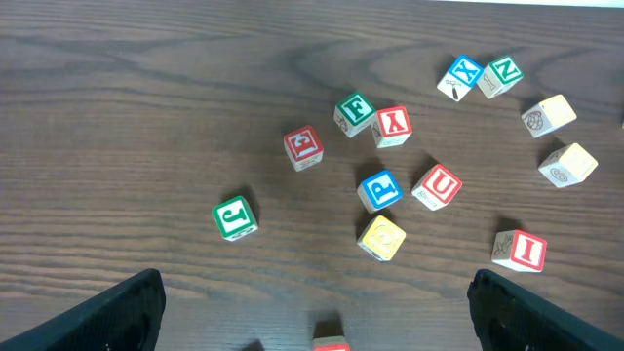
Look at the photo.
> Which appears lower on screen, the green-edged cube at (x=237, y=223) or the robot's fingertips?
the robot's fingertips
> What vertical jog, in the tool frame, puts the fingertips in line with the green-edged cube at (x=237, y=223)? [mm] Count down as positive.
90
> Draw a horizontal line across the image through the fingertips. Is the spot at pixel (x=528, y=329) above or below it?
below
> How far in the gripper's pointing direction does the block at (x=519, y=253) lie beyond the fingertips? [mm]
154
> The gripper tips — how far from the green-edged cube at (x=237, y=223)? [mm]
199
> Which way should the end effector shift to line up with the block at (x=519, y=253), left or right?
right
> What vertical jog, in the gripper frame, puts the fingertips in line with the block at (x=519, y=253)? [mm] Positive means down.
116
